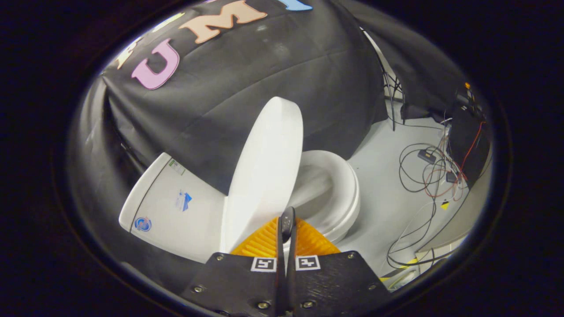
What distance is there between the tank near (172, 207) and point (216, 225)? (Unit: cm) No need to be exact.
=> 18 centimeters
What distance is there between point (260, 254) and point (330, 125)? (Unit: cm) No need to be exact.
=> 77 centimeters
What distance is there between point (169, 191) and point (312, 141)? (Unit: cm) No need to be exact.
=> 71 centimeters
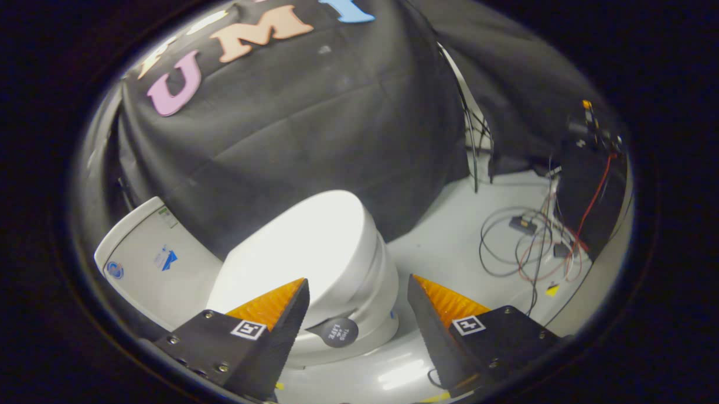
What distance is there between point (355, 86) and point (400, 179)? (Unit: cm) No need to be exact.
=> 45 centimeters
What distance is there between point (348, 68) and point (225, 233)? (Unit: cm) No need to be exact.
=> 92 centimeters
What distance is there between point (447, 170) and point (259, 164)? (Unit: cm) No need to be exact.
=> 83 centimeters
